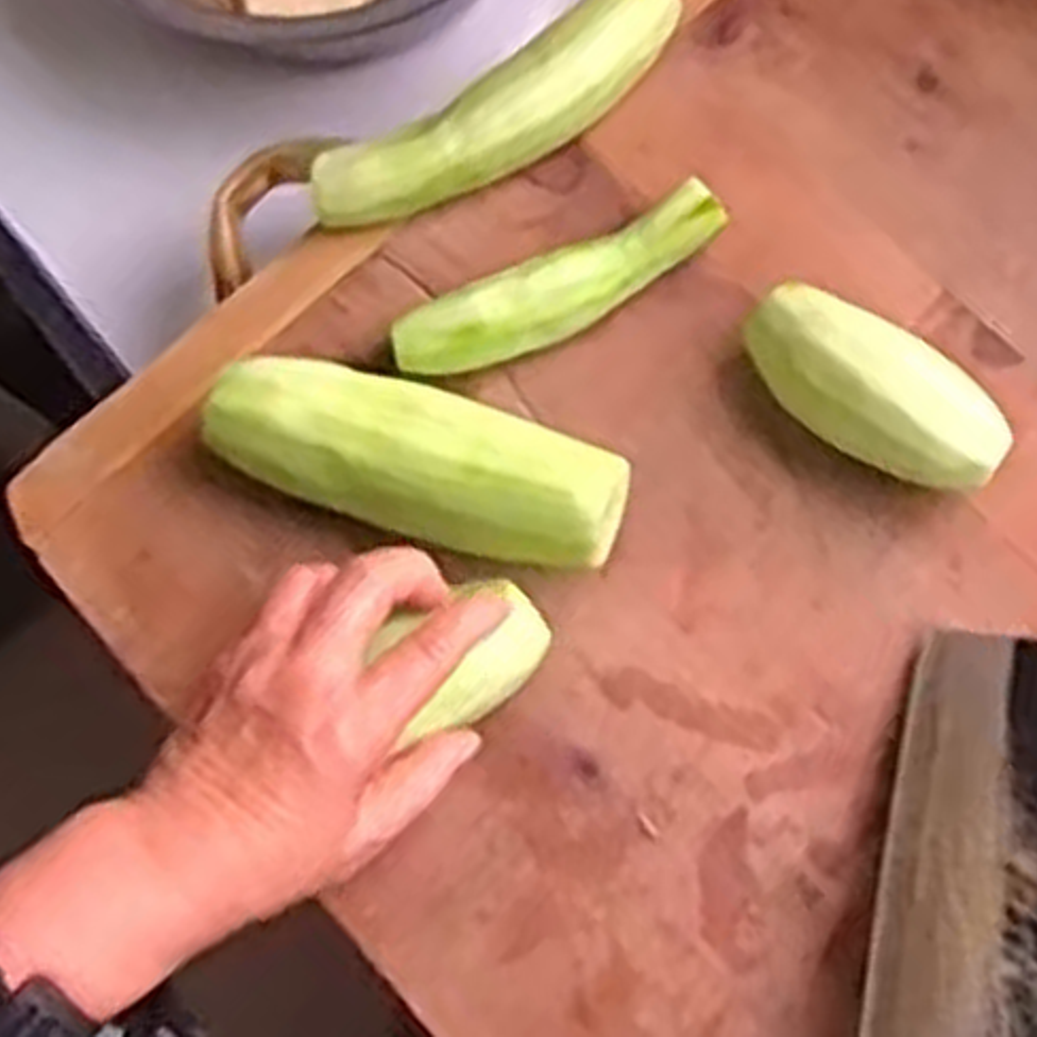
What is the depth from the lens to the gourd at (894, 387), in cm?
57.6
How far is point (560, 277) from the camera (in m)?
0.586
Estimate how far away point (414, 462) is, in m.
0.544
